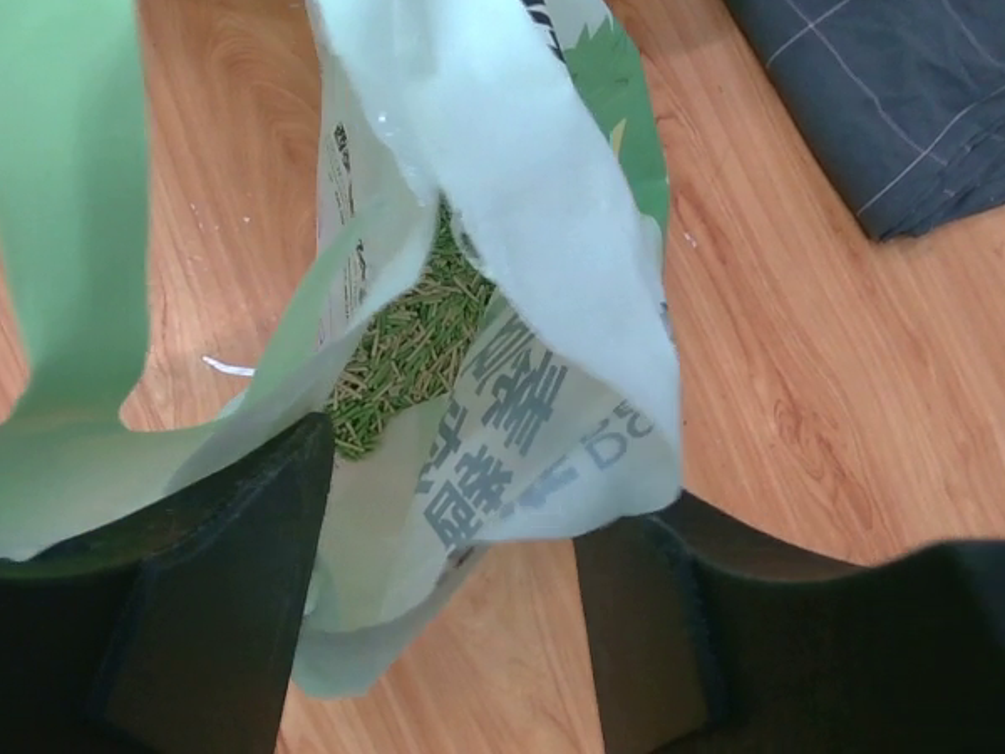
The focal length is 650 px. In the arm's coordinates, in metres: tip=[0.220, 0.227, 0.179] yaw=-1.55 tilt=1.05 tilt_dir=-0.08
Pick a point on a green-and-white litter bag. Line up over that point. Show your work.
Green-and-white litter bag: at (484, 84)
Spot straight below the gripper: (399, 450)
Gap right in the picture ≈ -0.004 m
Gap up in the picture ≈ 0.046 m
Picture right, in the arm's axes = (cos(yaw), sin(yaw)) = (cos(-1.55), sin(-1.55)) = (0.021, -1.000)
Picture up, in the arm's axes = (-sin(yaw), cos(yaw)) = (1.000, 0.021)
Move = gap right · picture right + gap up · picture up = -0.004 · (0.021, -1.000) + 0.046 · (1.000, 0.021) = (0.046, 0.005) m
New position = tip + move = (0.220, 0.227) + (0.046, 0.005) = (0.266, 0.232) m
Length of the move = √(0.046² + 0.005²) = 0.046 m
Lined up before the move (within 0.02 m)? 0.046 ≥ 0.02, so no
